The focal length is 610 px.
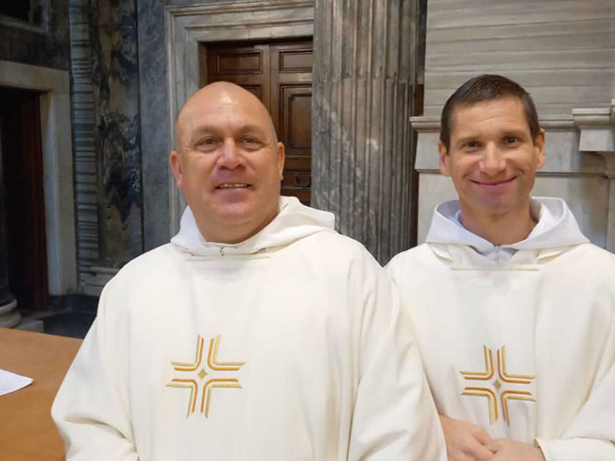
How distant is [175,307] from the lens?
181 cm

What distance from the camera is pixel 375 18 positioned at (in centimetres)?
408

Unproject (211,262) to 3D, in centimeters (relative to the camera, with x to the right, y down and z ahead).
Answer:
(-28, 9, 184)

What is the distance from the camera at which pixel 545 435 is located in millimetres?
1584

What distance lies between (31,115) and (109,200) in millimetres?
1166

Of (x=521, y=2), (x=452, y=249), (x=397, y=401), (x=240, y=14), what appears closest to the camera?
(x=397, y=401)

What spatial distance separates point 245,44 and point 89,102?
6.26 feet

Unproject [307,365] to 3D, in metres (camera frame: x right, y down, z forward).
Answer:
(0.00, 0.35, 1.62)

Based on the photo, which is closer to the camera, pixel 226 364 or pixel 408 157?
pixel 226 364

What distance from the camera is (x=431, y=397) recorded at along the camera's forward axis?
159 cm

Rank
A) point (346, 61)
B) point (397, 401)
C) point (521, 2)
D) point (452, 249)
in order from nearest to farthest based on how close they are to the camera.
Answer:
1. point (397, 401)
2. point (452, 249)
3. point (521, 2)
4. point (346, 61)

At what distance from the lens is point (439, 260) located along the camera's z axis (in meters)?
1.82

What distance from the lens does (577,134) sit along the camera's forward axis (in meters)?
2.94

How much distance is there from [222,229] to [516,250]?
0.85 meters

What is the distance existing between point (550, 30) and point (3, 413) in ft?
10.1

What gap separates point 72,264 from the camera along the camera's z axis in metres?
7.10

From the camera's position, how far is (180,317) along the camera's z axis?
1.79m

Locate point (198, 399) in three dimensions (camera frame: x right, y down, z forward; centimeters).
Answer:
(-29, 45, 167)

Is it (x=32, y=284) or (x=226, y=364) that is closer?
(x=226, y=364)

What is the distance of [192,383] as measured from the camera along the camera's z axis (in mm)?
1684

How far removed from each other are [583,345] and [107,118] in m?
6.10

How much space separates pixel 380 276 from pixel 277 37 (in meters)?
4.66

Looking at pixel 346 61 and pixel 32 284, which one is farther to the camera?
pixel 32 284
